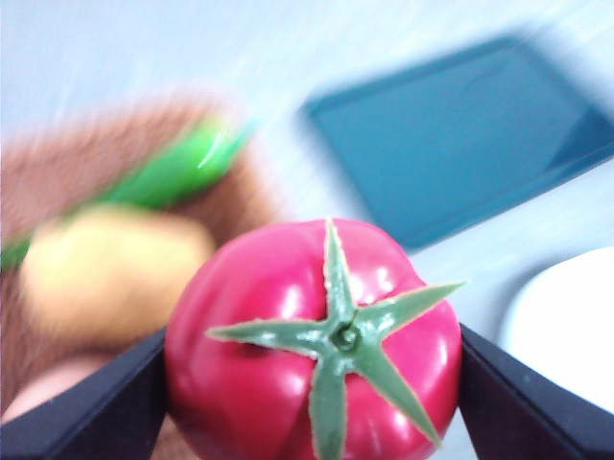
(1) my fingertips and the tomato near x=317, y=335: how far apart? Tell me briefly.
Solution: Close to 1.0 in.
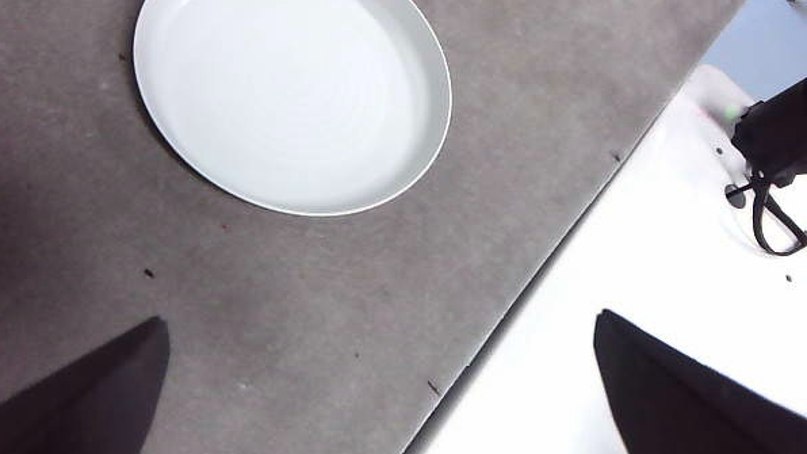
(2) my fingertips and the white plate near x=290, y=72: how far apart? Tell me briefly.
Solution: Close to 10.6 in.
